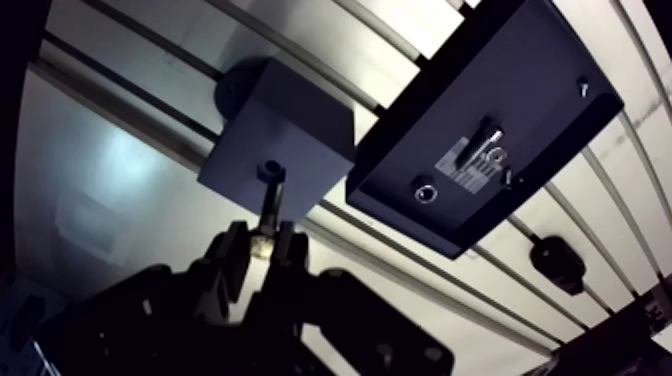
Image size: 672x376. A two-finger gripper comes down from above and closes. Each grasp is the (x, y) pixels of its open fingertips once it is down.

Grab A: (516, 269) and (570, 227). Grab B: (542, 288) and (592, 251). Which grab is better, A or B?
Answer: B

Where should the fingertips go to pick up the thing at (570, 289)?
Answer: [[541, 281], [579, 251]]

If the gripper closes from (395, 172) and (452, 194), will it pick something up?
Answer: Yes

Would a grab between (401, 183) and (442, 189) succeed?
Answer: Yes

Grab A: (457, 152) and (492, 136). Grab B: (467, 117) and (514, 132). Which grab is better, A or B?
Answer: B

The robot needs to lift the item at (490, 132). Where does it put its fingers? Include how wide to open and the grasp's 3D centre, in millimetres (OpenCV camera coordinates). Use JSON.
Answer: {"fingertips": [[460, 135], [488, 152]], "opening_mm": 31, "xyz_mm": [112, -42, 284]}

